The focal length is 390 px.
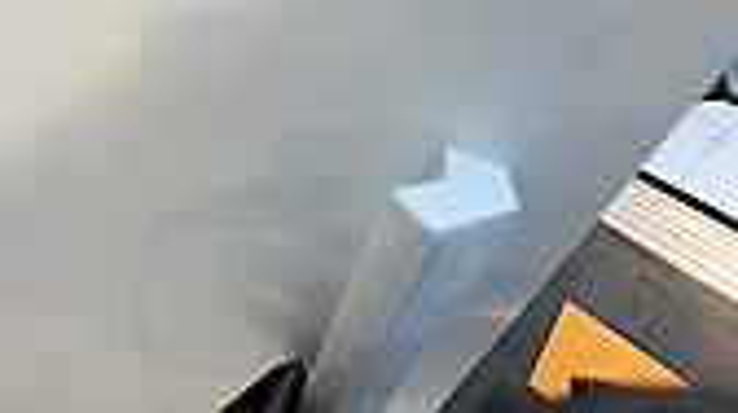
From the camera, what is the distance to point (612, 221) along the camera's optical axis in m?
2.571

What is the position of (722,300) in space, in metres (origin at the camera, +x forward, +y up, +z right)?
(2.259, -0.483, 2.074)

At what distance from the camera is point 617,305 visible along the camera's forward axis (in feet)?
6.279

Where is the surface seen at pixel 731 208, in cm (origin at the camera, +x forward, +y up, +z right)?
(297.1, 6.7, 279.5)

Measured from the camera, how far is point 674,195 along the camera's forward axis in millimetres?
3253

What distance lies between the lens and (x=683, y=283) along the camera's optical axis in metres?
2.273

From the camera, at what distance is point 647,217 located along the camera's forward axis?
2820mm

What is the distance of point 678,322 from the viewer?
195.3 cm

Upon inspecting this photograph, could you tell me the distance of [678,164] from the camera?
10.336 ft

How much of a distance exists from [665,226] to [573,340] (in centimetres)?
178.1

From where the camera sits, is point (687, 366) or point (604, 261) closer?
point (687, 366)

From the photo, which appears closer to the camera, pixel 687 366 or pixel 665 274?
pixel 687 366

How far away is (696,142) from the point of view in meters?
3.033

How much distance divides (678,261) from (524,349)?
164.1cm

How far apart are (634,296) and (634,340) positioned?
0.347 metres

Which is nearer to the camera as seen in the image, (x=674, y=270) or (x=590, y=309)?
(x=590, y=309)

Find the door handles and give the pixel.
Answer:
[450, 199]

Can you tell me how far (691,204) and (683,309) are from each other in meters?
1.611
